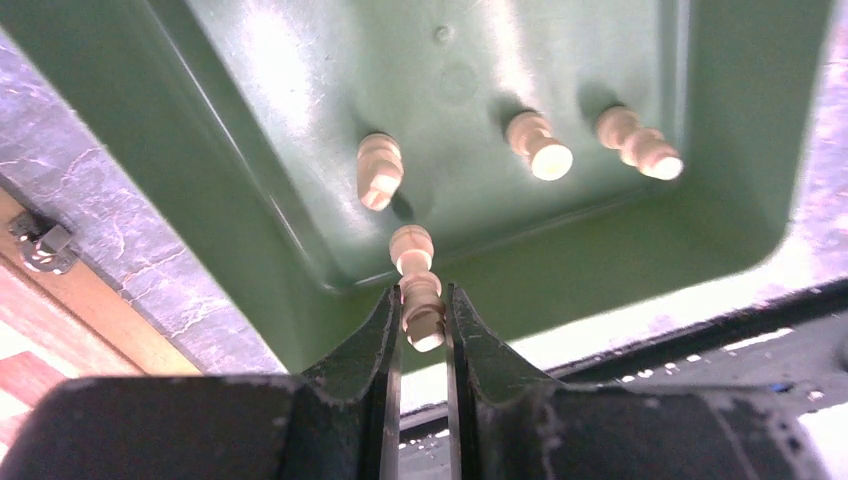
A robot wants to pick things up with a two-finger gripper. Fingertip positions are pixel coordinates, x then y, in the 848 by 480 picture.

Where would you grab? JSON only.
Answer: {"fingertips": [[349, 122], [406, 187]]}

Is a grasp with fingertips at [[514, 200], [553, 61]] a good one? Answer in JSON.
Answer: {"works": true}

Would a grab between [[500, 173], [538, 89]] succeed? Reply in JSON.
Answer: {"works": true}

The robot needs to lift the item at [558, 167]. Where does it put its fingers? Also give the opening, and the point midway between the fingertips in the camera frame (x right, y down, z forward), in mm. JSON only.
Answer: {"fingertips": [[494, 166], [569, 105]], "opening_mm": 36, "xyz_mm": [39, -41, 169]}

